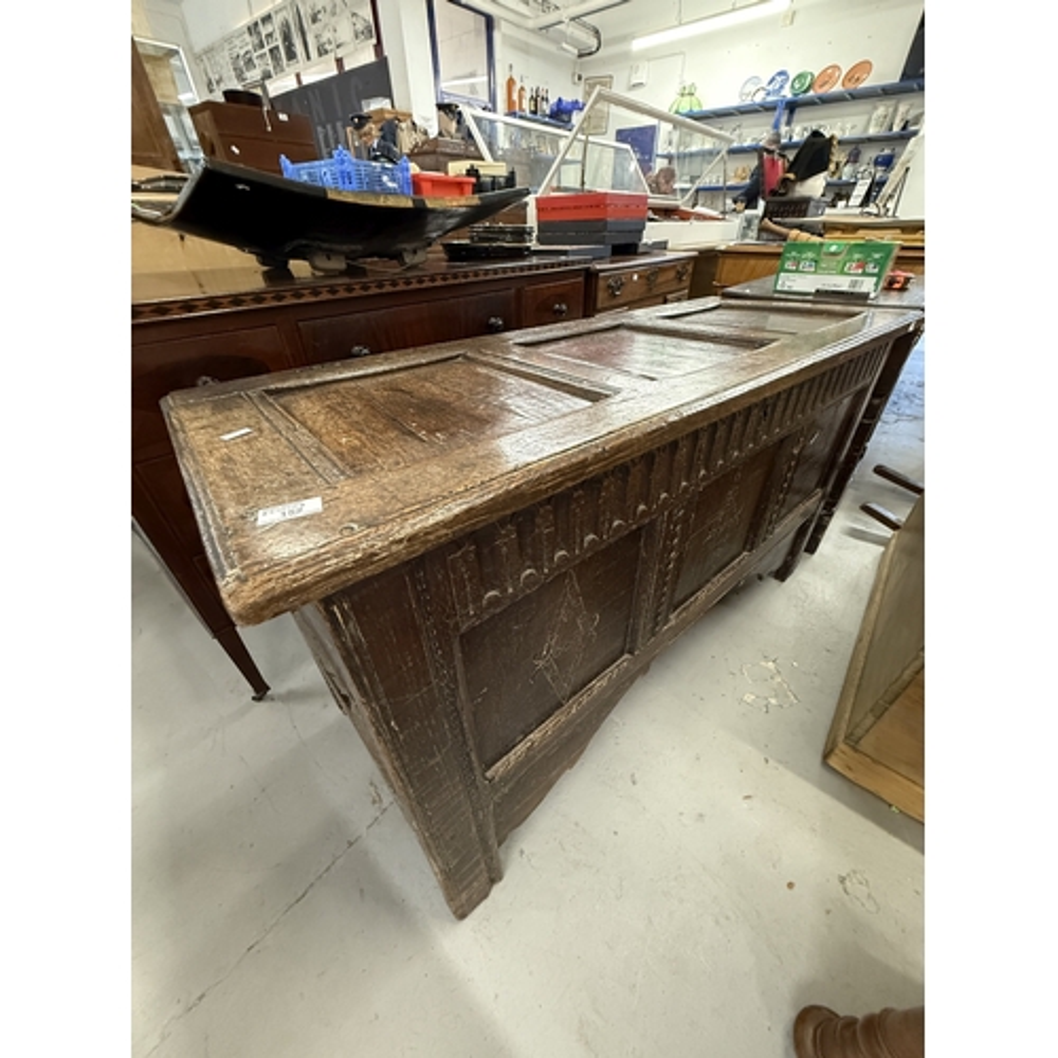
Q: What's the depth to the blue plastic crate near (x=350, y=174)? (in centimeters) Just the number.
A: 110.5
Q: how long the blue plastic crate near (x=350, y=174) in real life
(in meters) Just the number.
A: 0.270
